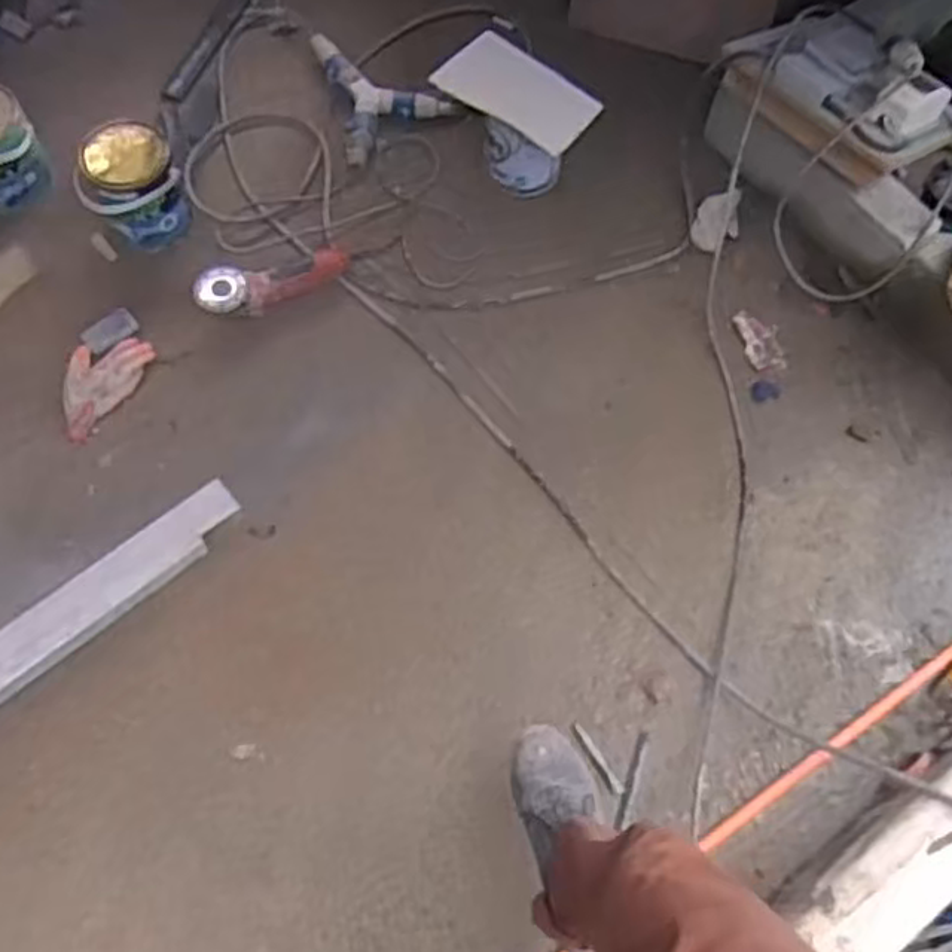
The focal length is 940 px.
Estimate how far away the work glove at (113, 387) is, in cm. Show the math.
Endpoints: (66, 431), (154, 347)
Real size ~ 22.6 cm
Apparent size = sqrt((154 - 66)**2 + (431 - 347)**2) = 122 px
Depth = focal length * real size / apparent size = 940 * 22.6 / 122 = 174.1 cm
